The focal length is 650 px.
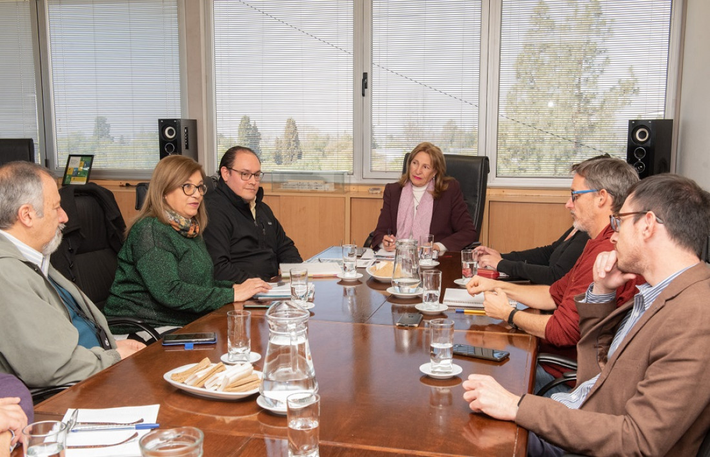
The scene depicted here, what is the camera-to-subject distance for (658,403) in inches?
52.3

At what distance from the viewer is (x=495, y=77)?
5.65 m

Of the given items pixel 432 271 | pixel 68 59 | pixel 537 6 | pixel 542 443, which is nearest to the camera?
pixel 542 443

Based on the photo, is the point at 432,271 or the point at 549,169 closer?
the point at 432,271

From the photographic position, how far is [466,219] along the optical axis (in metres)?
4.34

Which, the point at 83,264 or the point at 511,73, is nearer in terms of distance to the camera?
the point at 83,264

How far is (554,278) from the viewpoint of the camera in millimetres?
2818

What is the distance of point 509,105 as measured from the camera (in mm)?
5656

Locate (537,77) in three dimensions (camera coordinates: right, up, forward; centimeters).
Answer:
(158, 130, 557)

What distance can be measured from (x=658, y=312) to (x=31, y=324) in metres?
1.60

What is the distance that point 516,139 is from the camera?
568 cm

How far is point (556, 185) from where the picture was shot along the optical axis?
220 inches

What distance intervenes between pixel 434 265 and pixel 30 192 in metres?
1.88

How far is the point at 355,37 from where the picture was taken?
19.4 feet

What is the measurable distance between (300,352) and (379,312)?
928 mm

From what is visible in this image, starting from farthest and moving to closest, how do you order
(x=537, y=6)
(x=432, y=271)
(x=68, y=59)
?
(x=68, y=59) → (x=537, y=6) → (x=432, y=271)

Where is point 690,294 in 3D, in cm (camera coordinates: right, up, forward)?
(73, -14, 140)

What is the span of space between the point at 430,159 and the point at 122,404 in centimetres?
324

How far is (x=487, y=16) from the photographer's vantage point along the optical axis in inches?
221

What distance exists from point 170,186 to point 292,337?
160 centimetres

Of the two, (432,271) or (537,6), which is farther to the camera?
(537,6)

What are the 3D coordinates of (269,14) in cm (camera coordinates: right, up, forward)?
(-81, 202, 610)

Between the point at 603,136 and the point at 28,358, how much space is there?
16.2 ft
